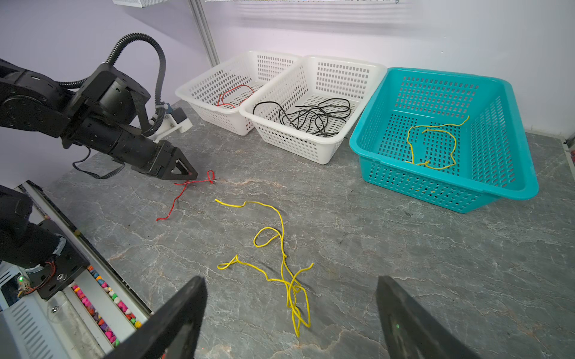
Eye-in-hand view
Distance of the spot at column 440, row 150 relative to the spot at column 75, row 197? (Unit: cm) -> around 89.9 cm
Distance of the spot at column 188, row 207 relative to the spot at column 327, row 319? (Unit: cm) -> around 34.4 cm
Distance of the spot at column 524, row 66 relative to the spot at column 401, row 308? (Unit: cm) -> around 67.9 cm
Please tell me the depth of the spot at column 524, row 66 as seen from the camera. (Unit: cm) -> around 45.5 cm
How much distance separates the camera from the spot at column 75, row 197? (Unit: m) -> around 0.504 m
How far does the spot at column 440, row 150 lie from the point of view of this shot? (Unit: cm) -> around 47.4 cm
